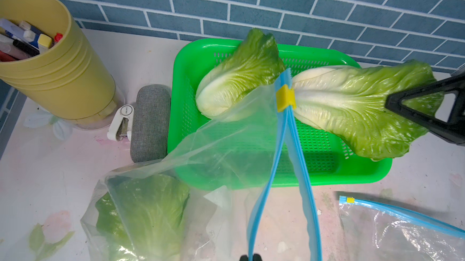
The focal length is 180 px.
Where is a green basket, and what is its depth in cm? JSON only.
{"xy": [335, 166], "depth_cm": 38.3}
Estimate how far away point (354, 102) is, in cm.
23.3
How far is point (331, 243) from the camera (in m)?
0.34
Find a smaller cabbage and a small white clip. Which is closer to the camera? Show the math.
Smaller cabbage: pixel (251, 69), depth ≈ 28.2 cm
Small white clip: pixel (120, 130), depth ≈ 33.4 cm
Depths: 28.2 < 33.4
Answer: smaller cabbage
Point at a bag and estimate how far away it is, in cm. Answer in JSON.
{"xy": [175, 214], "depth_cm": 26.2}
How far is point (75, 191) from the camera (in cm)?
30.3
